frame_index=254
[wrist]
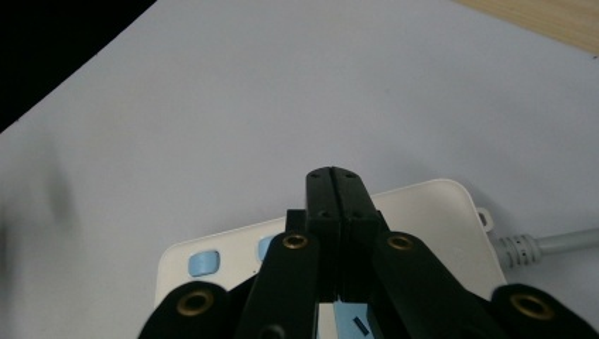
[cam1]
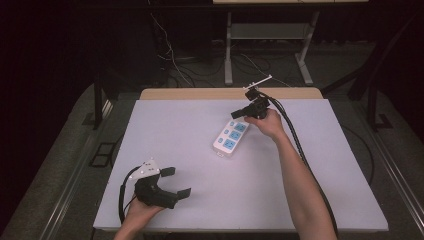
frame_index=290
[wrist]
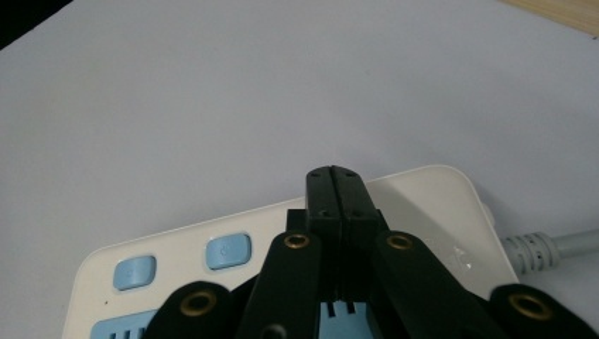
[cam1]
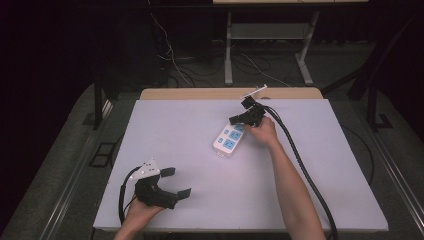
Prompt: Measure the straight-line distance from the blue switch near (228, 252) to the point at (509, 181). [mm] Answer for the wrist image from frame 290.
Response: Around 118 mm, point to point.

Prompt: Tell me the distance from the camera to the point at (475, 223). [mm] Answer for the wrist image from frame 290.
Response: Roughly 98 mm.

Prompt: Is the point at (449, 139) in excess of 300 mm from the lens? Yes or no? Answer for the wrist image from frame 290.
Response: no

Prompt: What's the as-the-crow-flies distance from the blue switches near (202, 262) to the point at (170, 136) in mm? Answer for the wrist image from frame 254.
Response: 143 mm

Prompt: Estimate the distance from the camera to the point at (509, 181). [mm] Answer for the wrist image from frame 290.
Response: The point at (509, 181) sits about 128 mm away.

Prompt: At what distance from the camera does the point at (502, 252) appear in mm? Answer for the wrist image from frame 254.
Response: 127 mm from the camera.

